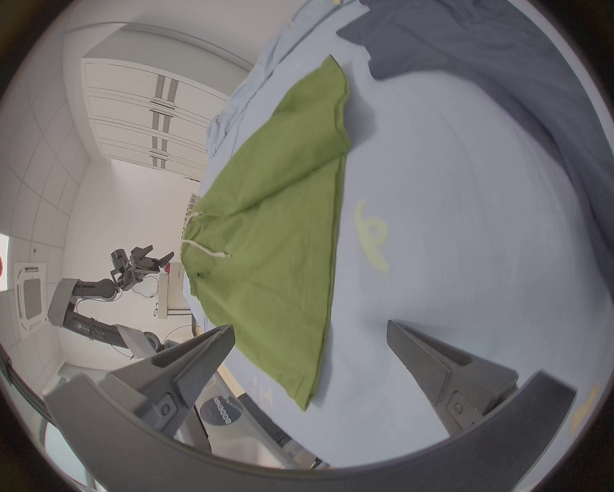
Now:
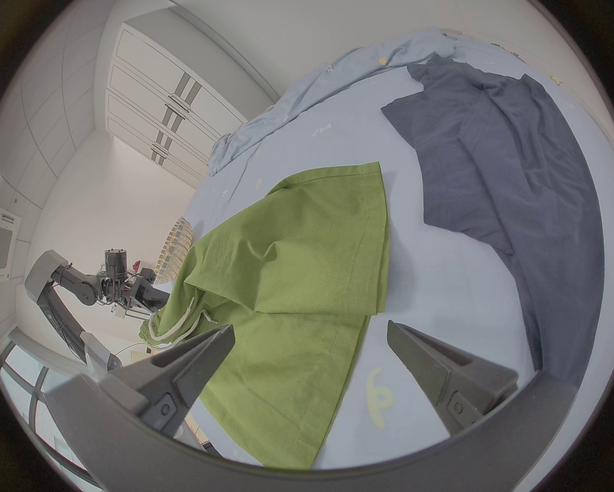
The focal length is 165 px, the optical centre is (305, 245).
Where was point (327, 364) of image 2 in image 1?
[313, 216]
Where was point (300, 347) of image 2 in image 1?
[290, 217]
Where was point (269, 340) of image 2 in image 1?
[267, 230]
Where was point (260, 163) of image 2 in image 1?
[248, 120]
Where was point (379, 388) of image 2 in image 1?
[370, 218]
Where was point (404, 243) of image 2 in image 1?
[362, 99]
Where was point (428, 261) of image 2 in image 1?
[384, 99]
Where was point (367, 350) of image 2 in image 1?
[348, 187]
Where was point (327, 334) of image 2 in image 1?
[310, 191]
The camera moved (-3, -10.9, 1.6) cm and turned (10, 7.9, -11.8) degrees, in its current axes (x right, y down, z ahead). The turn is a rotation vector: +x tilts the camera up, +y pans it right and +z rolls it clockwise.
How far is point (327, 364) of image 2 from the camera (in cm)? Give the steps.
Match in image 1: (313, 216)
Lens distortion: too large to triangulate
Depth ≈ 13.1 cm
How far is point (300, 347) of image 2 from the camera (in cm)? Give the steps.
Match in image 1: (290, 217)
Lens distortion: too large to triangulate
Depth ≈ 15.4 cm
